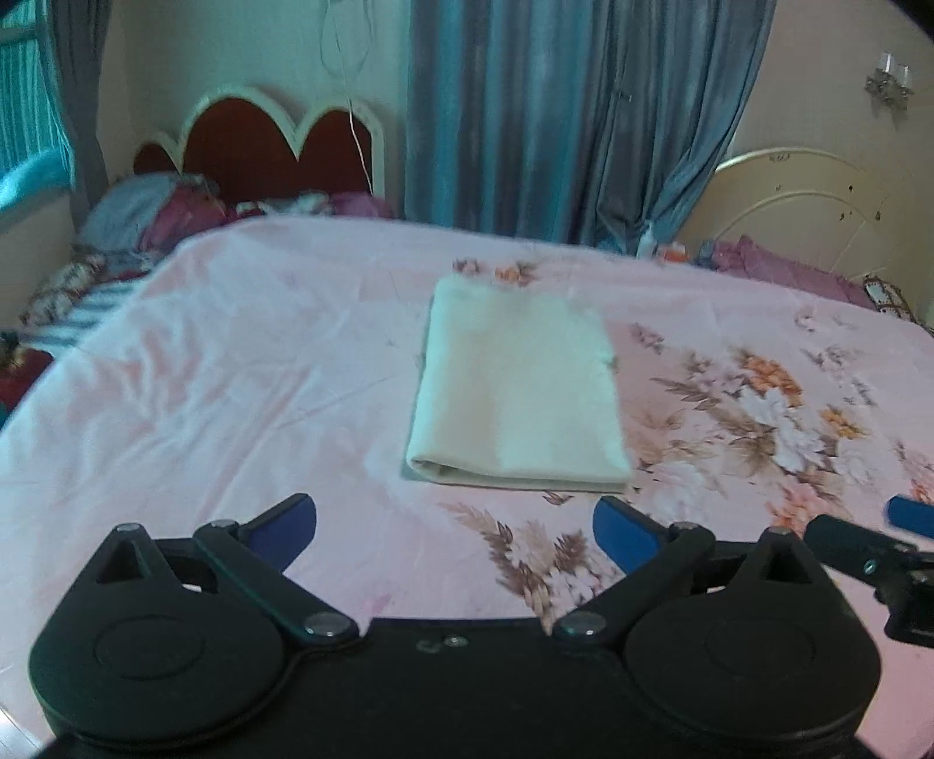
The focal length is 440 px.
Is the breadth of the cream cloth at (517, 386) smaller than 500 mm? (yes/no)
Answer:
Yes
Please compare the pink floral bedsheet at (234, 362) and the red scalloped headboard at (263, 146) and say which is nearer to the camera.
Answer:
The pink floral bedsheet
